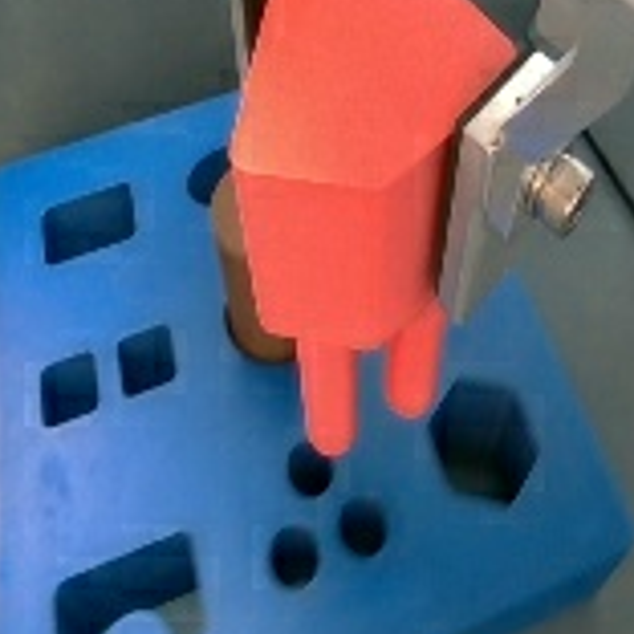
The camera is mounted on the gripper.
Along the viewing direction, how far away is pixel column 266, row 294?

12.8 centimeters.

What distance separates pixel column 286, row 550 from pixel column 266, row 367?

5.7 centimeters.

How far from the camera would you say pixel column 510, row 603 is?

22.2 centimeters.

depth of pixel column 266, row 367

26.8 centimeters.

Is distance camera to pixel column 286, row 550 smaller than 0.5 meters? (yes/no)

Yes.

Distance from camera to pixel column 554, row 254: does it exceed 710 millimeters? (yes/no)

No.

